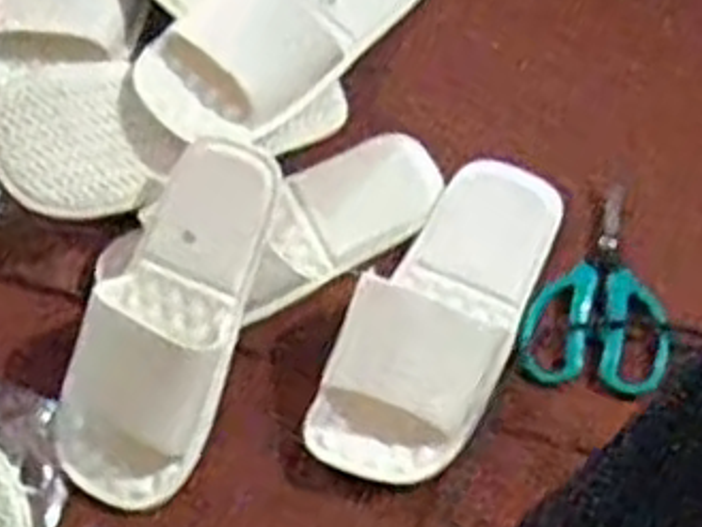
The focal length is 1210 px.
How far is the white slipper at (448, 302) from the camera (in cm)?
74.7
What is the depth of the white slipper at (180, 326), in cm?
74.3
